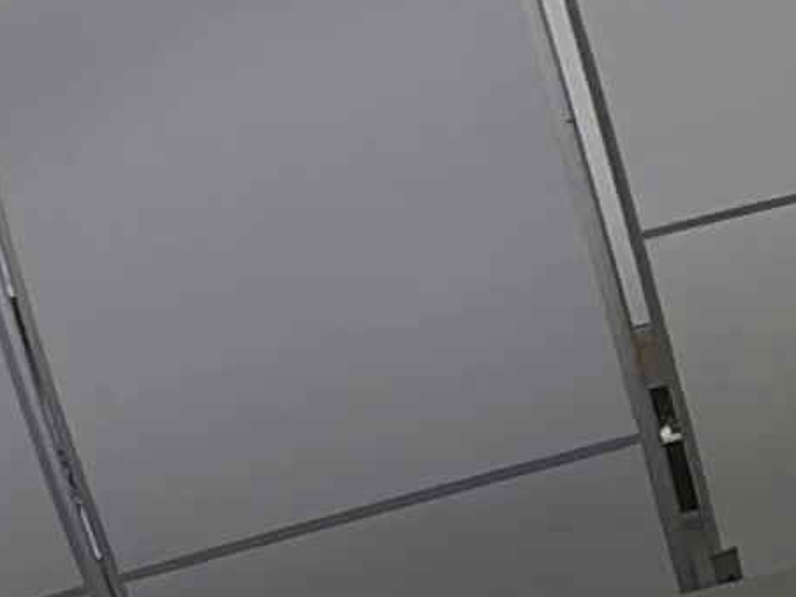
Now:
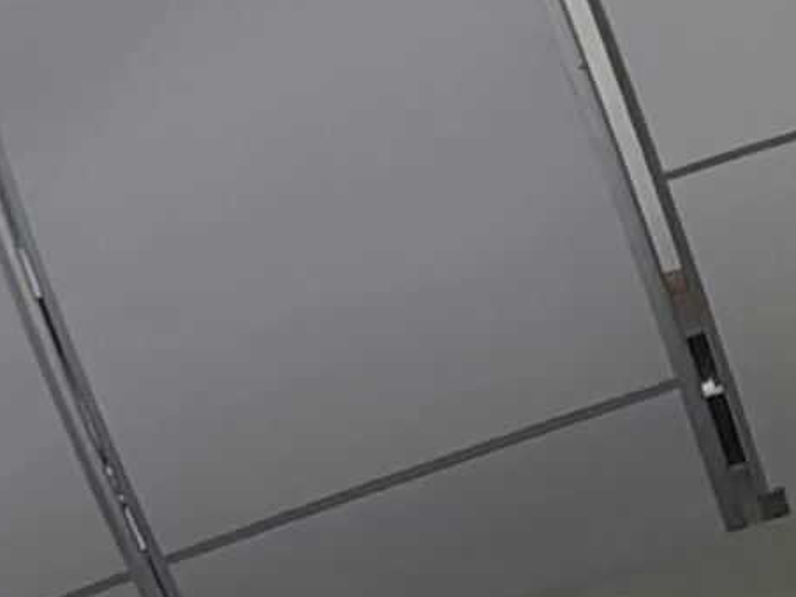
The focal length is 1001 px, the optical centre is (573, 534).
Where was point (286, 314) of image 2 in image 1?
[260, 341]
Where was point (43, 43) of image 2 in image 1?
[39, 41]
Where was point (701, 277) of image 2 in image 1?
[670, 334]
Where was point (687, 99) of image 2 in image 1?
[669, 157]
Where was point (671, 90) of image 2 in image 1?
[654, 148]
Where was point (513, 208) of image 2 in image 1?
[492, 254]
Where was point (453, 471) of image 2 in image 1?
[414, 508]
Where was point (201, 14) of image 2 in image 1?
[198, 35]
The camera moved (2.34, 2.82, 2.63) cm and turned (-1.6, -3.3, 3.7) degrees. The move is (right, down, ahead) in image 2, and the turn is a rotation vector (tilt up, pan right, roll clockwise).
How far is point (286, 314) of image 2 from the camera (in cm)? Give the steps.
Same point in image 1: (260, 341)
Lens distortion: too large to triangulate
Depth ≈ 152.7 cm
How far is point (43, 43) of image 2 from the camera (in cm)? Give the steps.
Same point in image 1: (39, 41)
Lens distortion: too large to triangulate
Depth ≈ 140.8 cm
